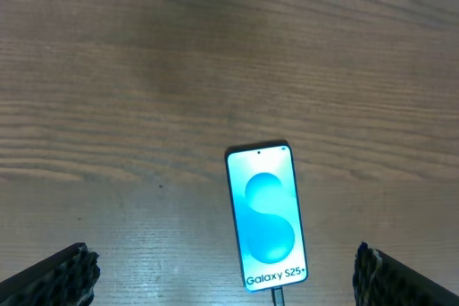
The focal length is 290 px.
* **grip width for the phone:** 7.4 centimeters
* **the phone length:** 16.0 centimeters
